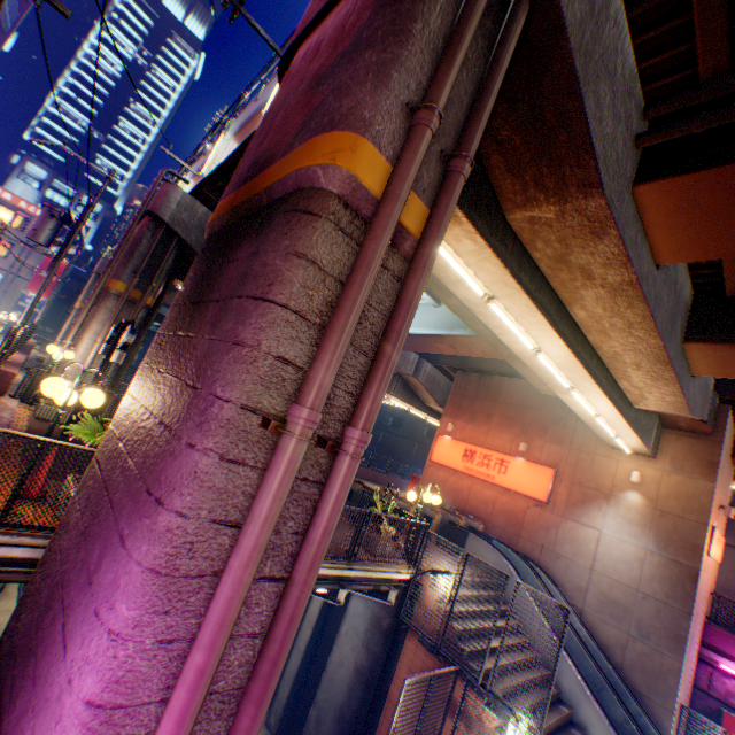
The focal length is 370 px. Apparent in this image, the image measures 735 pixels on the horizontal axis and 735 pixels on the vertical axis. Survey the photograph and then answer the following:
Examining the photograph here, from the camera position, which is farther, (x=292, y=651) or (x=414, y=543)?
(x=292, y=651)

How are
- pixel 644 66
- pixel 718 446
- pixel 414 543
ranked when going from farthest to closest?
pixel 718 446 → pixel 414 543 → pixel 644 66

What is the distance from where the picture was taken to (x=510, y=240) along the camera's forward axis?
616cm

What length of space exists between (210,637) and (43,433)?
33.2 ft

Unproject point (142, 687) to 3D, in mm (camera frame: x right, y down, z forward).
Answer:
(-1443, 2055, 2361)

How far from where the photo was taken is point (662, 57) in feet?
17.2

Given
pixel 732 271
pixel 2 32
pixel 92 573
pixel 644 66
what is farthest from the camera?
pixel 2 32

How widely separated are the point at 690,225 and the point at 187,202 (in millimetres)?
15300

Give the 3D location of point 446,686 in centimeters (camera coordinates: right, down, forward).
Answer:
(180, 729, 841)

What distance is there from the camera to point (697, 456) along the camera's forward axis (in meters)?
13.7

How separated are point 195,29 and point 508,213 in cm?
9292

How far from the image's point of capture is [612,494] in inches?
591

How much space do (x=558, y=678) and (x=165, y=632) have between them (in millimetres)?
12782

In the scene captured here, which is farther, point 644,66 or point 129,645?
point 644,66

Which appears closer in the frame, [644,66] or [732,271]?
[644,66]

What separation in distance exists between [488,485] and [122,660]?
60.9 ft

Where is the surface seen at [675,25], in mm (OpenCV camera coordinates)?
(4100, -4543, 4887)

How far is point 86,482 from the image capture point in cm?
404

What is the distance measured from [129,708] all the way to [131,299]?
1449 cm

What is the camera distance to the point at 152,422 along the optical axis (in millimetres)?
3275

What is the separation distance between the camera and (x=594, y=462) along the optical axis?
15.9 m

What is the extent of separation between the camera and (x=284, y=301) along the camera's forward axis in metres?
2.77

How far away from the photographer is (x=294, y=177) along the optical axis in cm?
314
